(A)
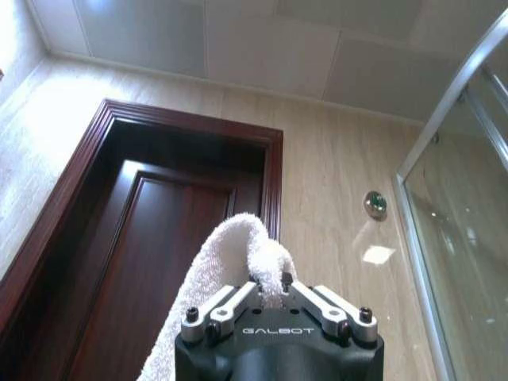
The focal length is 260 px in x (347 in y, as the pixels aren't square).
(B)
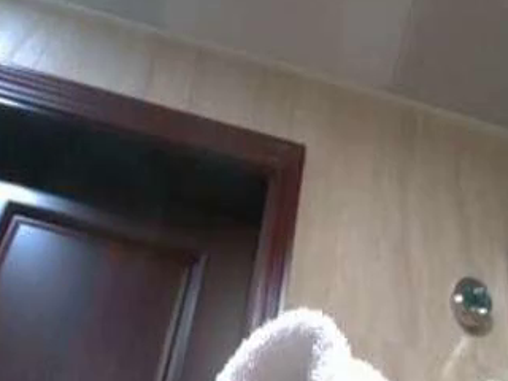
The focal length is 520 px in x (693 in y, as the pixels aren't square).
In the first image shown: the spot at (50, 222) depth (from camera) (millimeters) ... 826
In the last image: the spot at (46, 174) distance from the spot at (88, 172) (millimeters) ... 90
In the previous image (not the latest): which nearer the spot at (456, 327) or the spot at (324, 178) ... spot at (456, 327)
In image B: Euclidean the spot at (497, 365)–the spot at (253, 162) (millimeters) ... 618
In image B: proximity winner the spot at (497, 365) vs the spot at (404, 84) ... spot at (497, 365)
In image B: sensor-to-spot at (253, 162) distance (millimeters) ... 1172
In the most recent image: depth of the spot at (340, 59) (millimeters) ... 1325
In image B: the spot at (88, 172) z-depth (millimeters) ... 1239
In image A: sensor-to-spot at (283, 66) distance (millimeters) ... 1221
